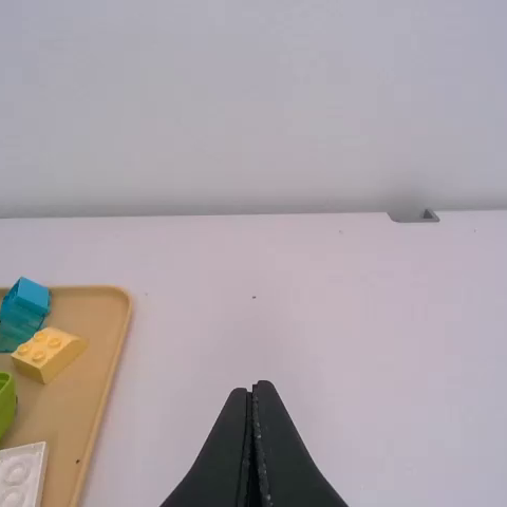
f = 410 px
If the wrist camera were remounted upside down, on which side of the gripper would the white studded brick at (15, 475) show up in its photos, right or left?
Right.
Should a person facing the camera turn left to look at the tan rectangular tray at (59, 412)?
No.
In a list sorted by decreasing x-coordinate, would an object exactly at the image centre come before or after the tan rectangular tray at (59, 412)?
Before.
